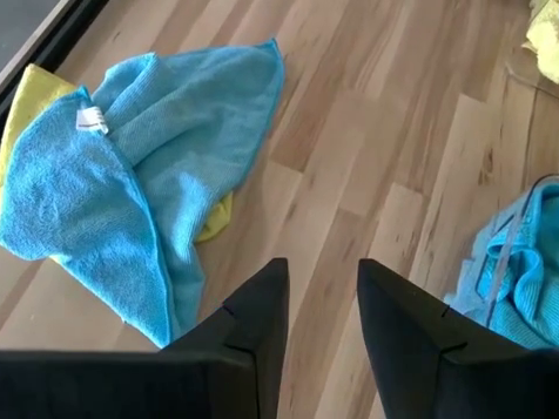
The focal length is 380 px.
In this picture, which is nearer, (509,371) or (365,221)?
(509,371)

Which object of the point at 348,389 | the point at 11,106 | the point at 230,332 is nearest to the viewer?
the point at 230,332

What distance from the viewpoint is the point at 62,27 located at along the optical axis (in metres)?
0.392

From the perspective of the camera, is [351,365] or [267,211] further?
[267,211]

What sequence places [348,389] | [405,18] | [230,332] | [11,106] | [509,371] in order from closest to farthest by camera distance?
[509,371] → [230,332] → [348,389] → [11,106] → [405,18]

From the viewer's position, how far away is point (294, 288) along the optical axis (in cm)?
34.7

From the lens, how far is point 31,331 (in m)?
0.316

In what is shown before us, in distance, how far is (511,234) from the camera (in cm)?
28.0

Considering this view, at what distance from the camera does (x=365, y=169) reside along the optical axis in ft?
1.289

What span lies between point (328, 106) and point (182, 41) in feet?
0.573

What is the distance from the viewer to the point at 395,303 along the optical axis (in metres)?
0.076

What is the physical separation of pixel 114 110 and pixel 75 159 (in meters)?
0.056

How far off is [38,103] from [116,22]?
134 millimetres

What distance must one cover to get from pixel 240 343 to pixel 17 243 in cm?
30.4

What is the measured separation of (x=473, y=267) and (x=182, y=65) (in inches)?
13.60

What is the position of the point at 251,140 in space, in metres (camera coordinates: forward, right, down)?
(0.380, -0.027, -0.069)

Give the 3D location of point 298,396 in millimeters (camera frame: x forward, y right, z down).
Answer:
(319, 17, 158)

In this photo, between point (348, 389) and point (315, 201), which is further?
point (315, 201)

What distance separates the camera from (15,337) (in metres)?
0.313

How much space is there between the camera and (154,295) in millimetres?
313

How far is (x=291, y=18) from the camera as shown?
1.467ft

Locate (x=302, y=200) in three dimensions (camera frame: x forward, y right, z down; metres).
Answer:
(0.375, 0.023, -0.009)

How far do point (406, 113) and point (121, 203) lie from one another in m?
0.309
